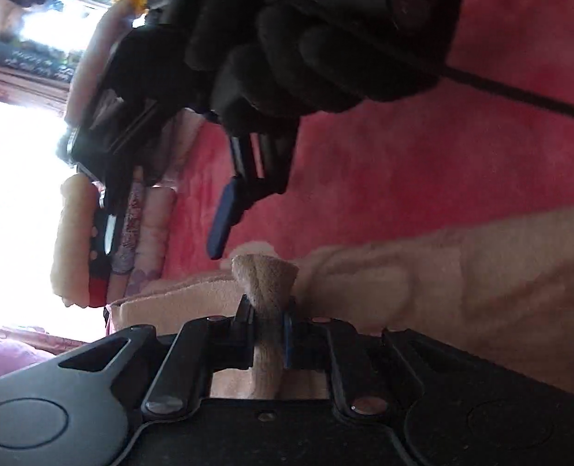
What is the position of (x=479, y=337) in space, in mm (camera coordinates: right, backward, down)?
(67, -102, 36)

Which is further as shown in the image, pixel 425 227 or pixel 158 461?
pixel 425 227

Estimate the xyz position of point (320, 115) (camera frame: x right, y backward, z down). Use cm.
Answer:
(2.5, -24.1, -8.5)

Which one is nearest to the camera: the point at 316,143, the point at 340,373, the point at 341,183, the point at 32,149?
the point at 340,373

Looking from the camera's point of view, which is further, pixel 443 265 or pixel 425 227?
pixel 425 227

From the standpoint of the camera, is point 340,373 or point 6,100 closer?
point 340,373

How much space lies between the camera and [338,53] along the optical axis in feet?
0.34

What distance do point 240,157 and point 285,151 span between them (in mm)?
29

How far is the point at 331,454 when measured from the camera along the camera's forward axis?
0.163ft

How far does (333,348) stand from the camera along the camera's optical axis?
0.09 metres

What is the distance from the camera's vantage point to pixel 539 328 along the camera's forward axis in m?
0.08

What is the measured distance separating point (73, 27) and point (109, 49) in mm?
1733

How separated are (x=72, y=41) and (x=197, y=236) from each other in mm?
2036

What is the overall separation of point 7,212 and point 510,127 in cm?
294.3

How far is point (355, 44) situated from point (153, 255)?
42.3 cm

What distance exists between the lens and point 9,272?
2050mm

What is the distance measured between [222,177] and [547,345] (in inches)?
12.67

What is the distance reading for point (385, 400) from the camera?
0.06m

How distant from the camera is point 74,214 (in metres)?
0.40

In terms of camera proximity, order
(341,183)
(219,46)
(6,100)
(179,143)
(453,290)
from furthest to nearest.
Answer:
(6,100), (179,143), (341,183), (219,46), (453,290)

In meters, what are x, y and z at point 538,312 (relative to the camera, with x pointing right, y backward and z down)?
(0.080, -0.085, 0.026)

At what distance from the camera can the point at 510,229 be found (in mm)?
102

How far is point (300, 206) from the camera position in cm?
23.3
